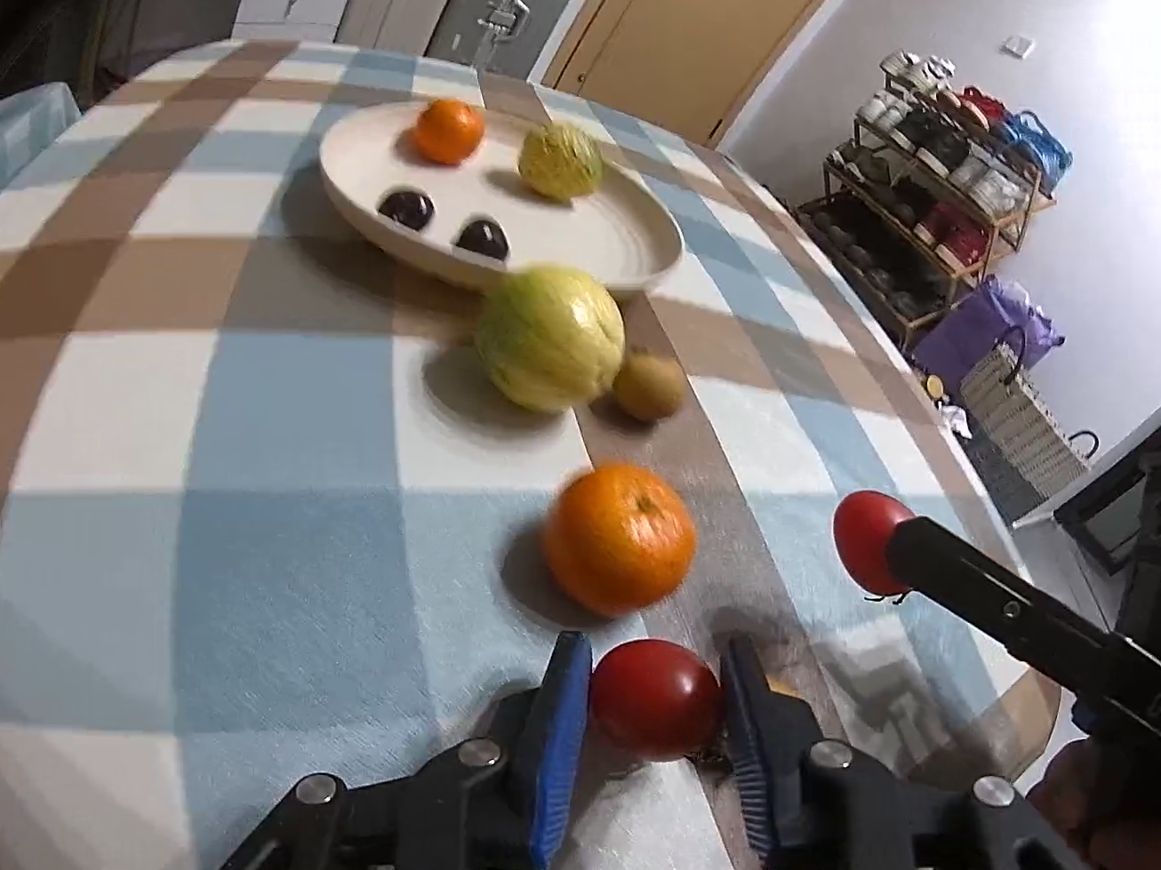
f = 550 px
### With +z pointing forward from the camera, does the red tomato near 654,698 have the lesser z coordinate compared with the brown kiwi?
Yes.

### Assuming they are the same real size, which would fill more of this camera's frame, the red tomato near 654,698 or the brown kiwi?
The red tomato.

